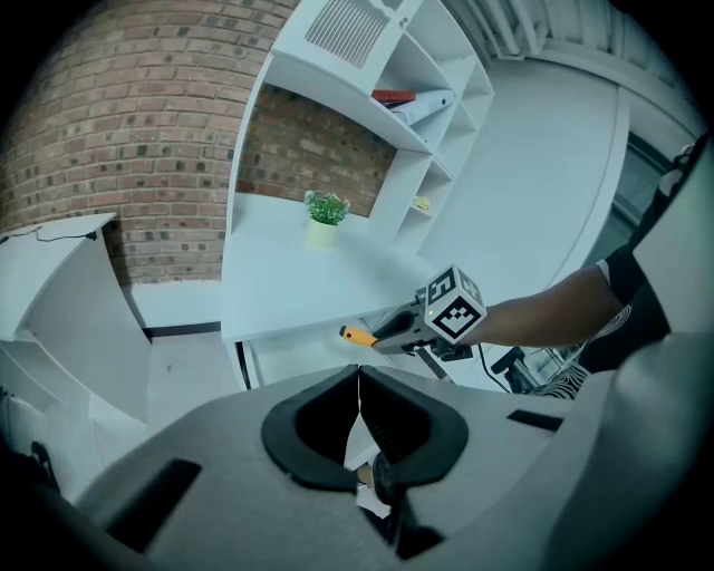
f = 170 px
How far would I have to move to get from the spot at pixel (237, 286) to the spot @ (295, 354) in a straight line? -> 9.8 inches.
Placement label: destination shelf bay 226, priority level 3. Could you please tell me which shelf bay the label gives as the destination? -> The label gives shelf bay 226 as the destination.
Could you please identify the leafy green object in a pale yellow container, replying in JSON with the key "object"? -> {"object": "potted plant"}
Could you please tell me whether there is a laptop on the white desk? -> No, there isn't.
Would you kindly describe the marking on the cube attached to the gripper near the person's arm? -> The cube has black-and-white square marker patterns on its faces.
